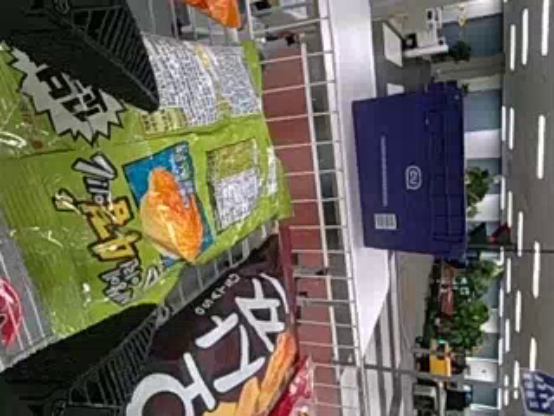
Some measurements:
<question>Order the spot at pixel (402, 172) and the spot at pixel (123, 148) by distance to the camera: which is closest?</question>
<answer>the spot at pixel (123, 148)</answer>
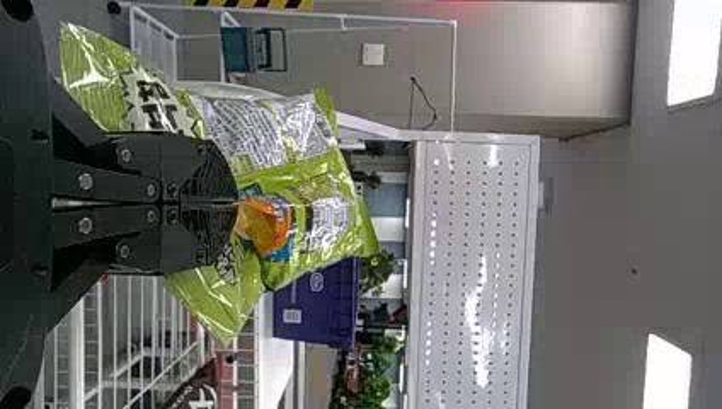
<question>Order the spot at pixel (561, 154) and the spot at pixel (448, 108) by distance to the camera: which is closest?</question>
<answer>the spot at pixel (448, 108)</answer>
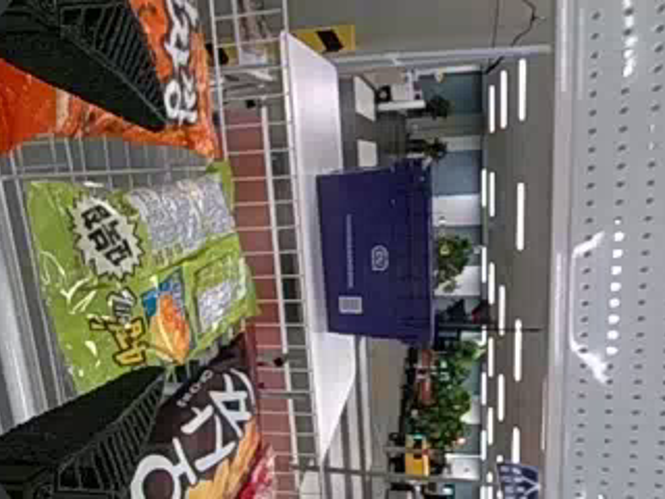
<question>Order the spot at pixel (98, 323) and the spot at pixel (659, 473) by distance to the camera: which is closest?</question>
<answer>the spot at pixel (98, 323)</answer>
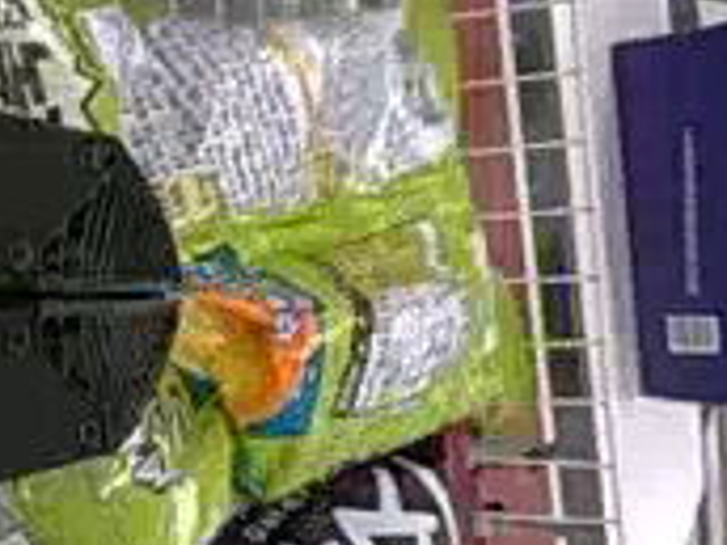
<question>Order the spot at pixel (302, 445) and the spot at pixel (682, 73) by distance to the camera: which is closest?</question>
<answer>the spot at pixel (302, 445)</answer>
